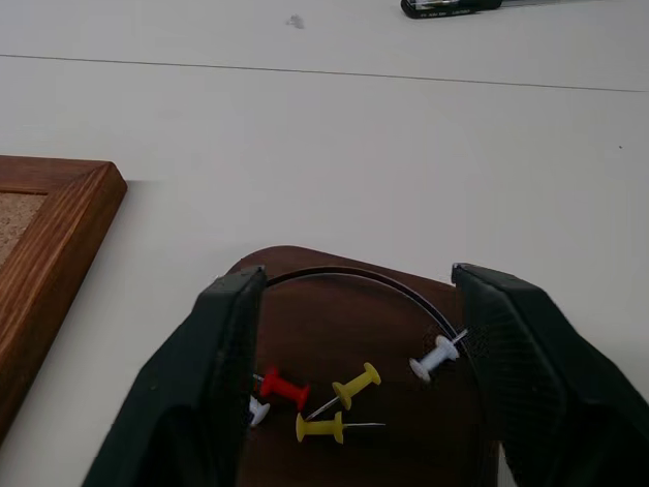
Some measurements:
Query: Need depth of point (518,327) from the camera. In centimetres, please. Just the number.
Result: 7.1
Query: When you look at this picture and think about how far things are from the camera, which would you say is nearer, point (187,336) or point (388,389)?
Result: point (187,336)
Query: The tray at (334,293): less than 9 cm from camera? (Y/N)
Result: N
Query: Distance, the tray at (334,293) to point (178,285)? In centimetres, please. Just the number.
Result: 5.9
Query: What is the distance between the camera and point (178,285)? In centimetres, please. Just the number.
Result: 15.2
Query: Point (351,453) and point (451,12): which of them is farther from the lens?
Result: point (451,12)
Query: please estimate depth for point (383,266)
In centimetres, please. Just the number.
Result: 16.2
